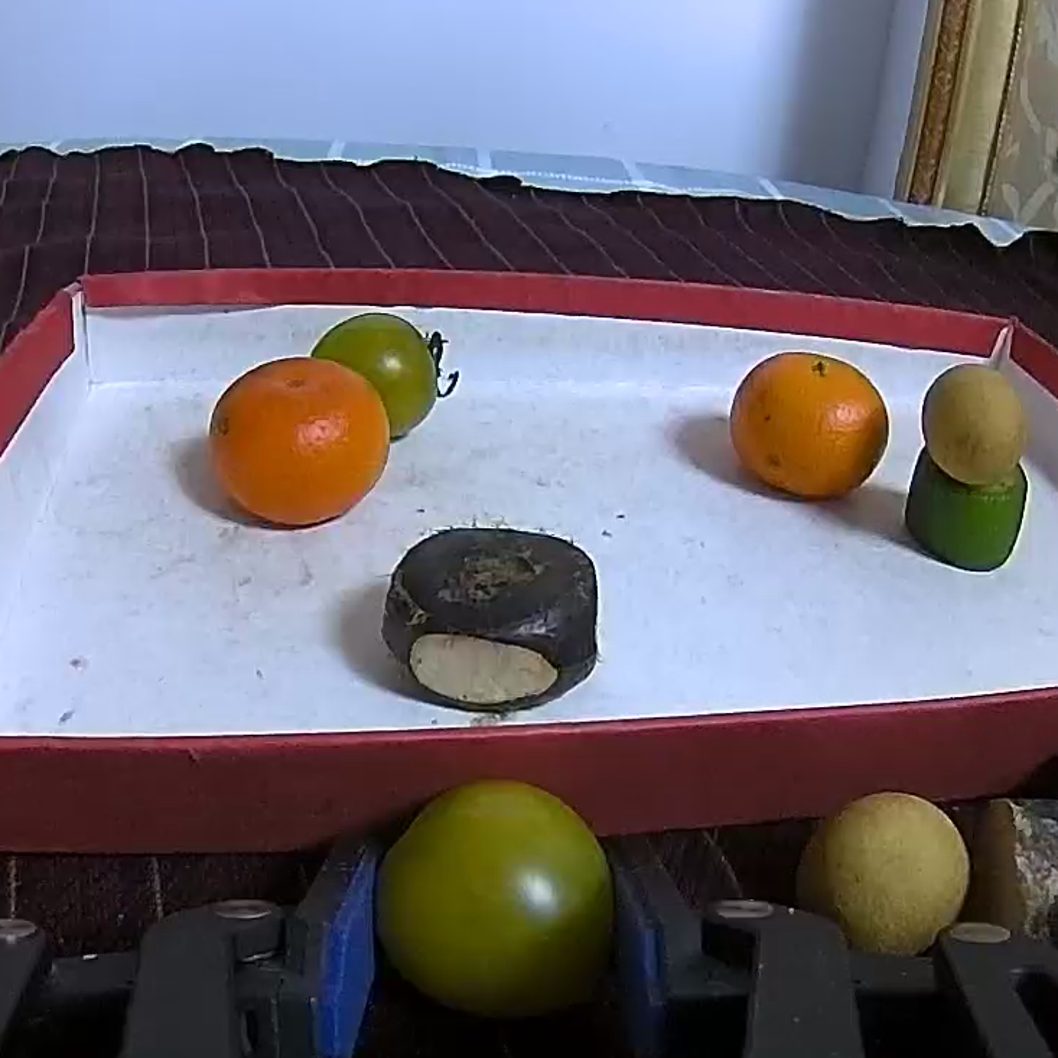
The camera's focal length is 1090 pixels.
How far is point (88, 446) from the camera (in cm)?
27.6
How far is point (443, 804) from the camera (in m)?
0.140
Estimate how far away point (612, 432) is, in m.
0.308
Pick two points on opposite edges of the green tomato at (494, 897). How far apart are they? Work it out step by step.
Actual span ~ 3.1 cm
Opposite edges: (494, 781), (494, 1016)
Apparent span = 1016 - 781 = 235 px
